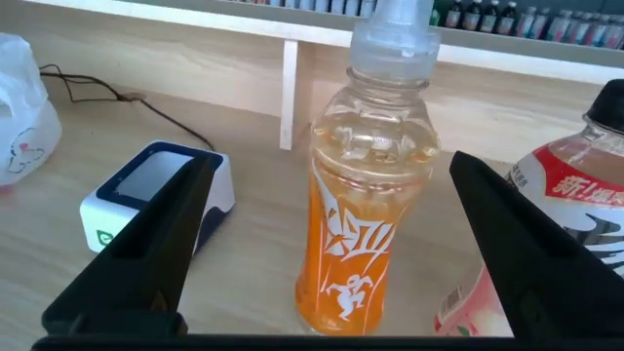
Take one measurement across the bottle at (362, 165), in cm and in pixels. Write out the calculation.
Real size ≈ 6.0 cm
Edge pixels: (310, 160), (431, 172)
Size in pixels = √((431 − 310)² + (172 − 160)²) = 122 px
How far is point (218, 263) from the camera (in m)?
0.298
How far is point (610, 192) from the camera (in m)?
0.125
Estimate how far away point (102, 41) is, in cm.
58.8
